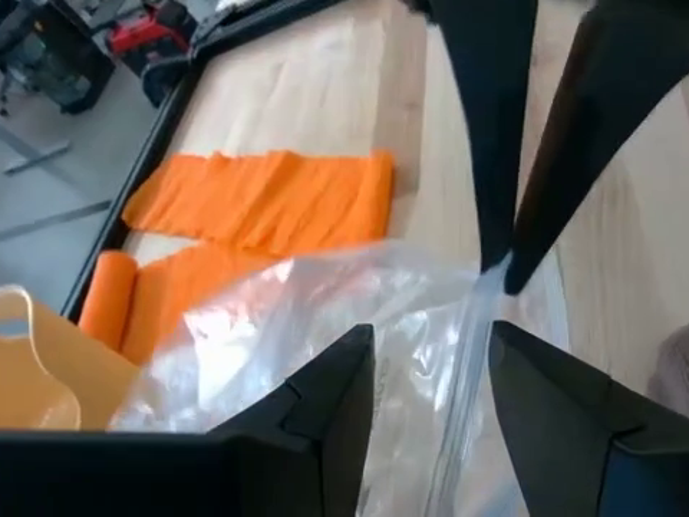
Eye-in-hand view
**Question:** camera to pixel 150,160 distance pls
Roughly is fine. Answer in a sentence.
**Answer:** The distance from the camera to pixel 150,160 is 54 centimetres.

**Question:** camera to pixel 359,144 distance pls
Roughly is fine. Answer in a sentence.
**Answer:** The distance from the camera to pixel 359,144 is 39 centimetres.

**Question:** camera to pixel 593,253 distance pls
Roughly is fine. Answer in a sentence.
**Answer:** The distance from the camera to pixel 593,253 is 24 centimetres.

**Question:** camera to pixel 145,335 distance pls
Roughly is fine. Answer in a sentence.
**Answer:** The distance from the camera to pixel 145,335 is 39 centimetres.

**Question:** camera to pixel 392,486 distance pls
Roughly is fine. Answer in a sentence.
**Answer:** The distance from the camera to pixel 392,486 is 23 centimetres.

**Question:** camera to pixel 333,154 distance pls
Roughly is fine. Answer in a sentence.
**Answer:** The distance from the camera to pixel 333,154 is 40 centimetres.

